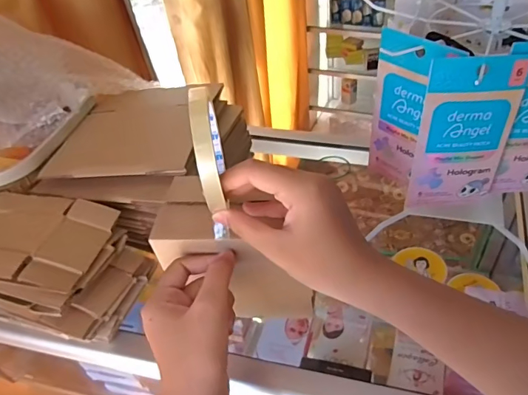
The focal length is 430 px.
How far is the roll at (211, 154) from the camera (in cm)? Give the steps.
Endpoints: (197, 86), (222, 240)
Physical size ≈ 11.8 cm
Size in pixels = √((222 − 197)² + (240 − 86)²) = 156 px
Depth = focal length × physical size / size in pixels = 430 × 11.8 / 156 = 32.5 cm
